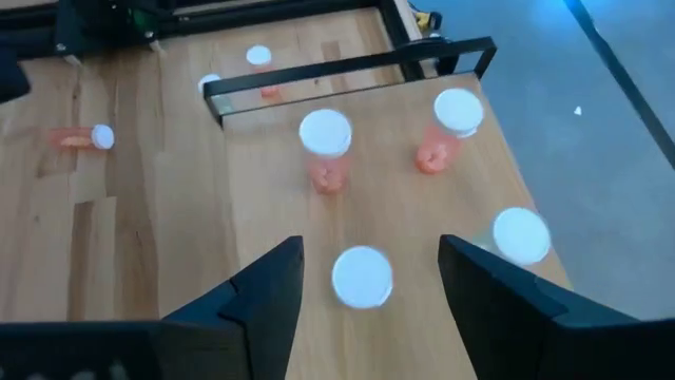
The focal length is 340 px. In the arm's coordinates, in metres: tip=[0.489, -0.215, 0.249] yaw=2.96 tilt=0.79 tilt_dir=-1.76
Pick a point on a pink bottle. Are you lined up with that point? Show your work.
Pink bottle: at (458, 107)
Going straight down, the gripper lands at: (366, 274)
Error right in the image ≈ 0.050 m
Error up in the image ≈ 0.087 m
Image right, in the arm's axes = (cos(yaw), sin(yaw)) = (cos(2.96), sin(2.96)) = (-0.984, 0.181)
Image up, in the arm's axes = (-sin(yaw), cos(yaw)) = (-0.181, -0.984)
Move = error right · image right + error up · image up = 0.050 · (-0.984, 0.181) + 0.087 · (-0.181, -0.984) = (-0.065, -0.077) m
Goal = tip + move = (0.489, -0.215) + (-0.065, -0.077) = (0.424, -0.292) m
Distance to move = √((-0.065)² + (-0.077)²) = 0.101 m
Lined up (within 0.02 m)? 0.101 ≥ 0.02, so no
